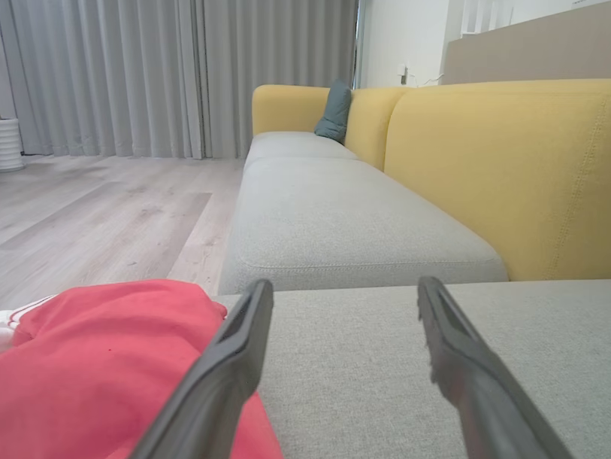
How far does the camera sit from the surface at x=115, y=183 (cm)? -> about 262.8 cm
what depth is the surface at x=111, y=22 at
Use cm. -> about 331.8 cm
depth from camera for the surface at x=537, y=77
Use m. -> about 1.118 m
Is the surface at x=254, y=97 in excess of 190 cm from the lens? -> yes
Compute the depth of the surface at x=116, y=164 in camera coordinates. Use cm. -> about 325.5 cm
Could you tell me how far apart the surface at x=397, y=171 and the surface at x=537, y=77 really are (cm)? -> about 57.6 cm
